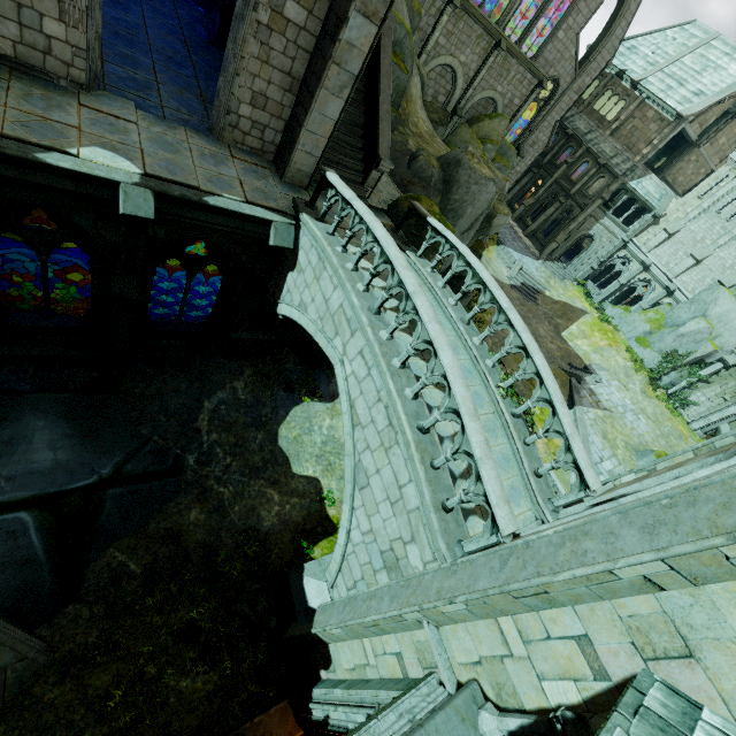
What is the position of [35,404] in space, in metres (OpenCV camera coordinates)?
(-9.03, 0.98, 9.98)

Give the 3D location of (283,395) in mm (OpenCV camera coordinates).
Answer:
(-3158, 1010, 13750)

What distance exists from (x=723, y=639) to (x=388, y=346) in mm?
5681

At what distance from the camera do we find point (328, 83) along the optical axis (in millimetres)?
8781

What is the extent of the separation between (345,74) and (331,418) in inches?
418

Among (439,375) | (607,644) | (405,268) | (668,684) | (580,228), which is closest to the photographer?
(668,684)

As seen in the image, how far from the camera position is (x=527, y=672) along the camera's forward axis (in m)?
4.65

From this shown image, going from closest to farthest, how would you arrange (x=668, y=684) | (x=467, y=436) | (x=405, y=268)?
1. (x=668, y=684)
2. (x=467, y=436)
3. (x=405, y=268)

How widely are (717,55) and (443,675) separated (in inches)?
1975

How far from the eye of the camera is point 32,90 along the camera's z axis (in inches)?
289

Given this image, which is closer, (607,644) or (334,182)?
(607,644)

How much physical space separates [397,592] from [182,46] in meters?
16.9

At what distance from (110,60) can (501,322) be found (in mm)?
11941

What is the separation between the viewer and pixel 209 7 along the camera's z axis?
595 inches

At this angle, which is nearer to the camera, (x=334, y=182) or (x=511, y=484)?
(x=511, y=484)

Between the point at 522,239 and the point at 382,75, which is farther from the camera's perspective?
the point at 522,239

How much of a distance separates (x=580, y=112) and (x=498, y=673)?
48.3 metres

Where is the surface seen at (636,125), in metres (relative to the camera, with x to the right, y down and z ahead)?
(24.60, -22.18, 33.72)

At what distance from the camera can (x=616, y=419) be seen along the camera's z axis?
83.6ft

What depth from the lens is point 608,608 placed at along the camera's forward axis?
3.93 meters

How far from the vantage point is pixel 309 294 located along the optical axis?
946 centimetres

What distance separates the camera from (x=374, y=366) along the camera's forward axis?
727 centimetres

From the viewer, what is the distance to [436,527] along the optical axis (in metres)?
5.99
